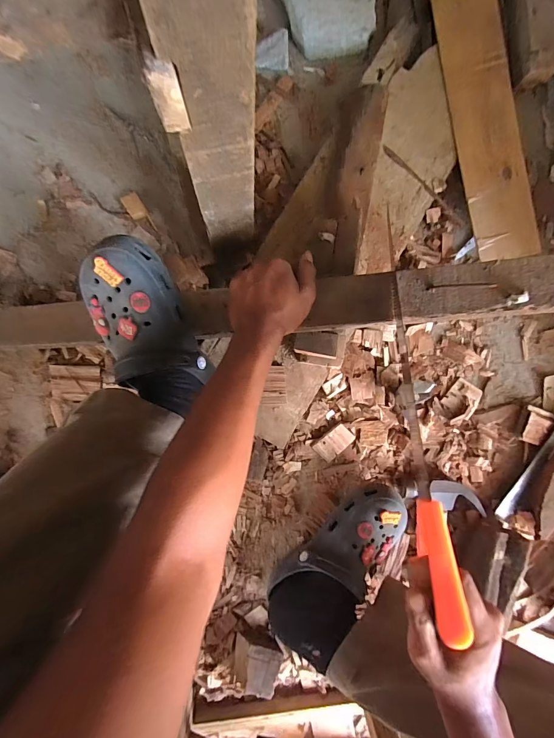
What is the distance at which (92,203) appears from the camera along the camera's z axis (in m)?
0.54

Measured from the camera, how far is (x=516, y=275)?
37.4 cm

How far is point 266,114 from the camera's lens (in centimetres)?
54.8

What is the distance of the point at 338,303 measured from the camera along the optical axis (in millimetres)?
417

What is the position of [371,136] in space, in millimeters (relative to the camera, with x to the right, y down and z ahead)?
(133, -327, 487)

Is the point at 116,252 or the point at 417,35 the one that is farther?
the point at 417,35

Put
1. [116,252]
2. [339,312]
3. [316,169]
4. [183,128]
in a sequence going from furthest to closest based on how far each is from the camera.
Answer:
[316,169], [339,312], [116,252], [183,128]

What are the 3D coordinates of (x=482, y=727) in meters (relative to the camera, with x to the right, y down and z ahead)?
(0.167, 0.292, 0.282)

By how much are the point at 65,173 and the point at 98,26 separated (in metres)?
0.41

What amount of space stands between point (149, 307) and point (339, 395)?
1.016 ft

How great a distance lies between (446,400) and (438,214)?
29.3cm

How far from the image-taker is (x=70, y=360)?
0.54 meters

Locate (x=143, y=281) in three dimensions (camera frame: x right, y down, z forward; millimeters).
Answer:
(-145, -95, 378)

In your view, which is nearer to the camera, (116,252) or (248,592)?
(116,252)

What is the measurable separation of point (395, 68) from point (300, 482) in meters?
0.66

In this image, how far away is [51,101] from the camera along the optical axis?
0.55 meters

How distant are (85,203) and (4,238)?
0.14 meters

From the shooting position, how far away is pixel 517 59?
1.767ft

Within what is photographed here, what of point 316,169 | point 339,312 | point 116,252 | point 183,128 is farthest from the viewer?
point 316,169

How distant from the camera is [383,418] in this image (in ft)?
1.80

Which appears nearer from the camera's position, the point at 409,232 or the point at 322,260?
the point at 322,260

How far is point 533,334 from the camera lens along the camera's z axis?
56.9 cm

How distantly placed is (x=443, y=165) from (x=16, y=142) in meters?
0.66
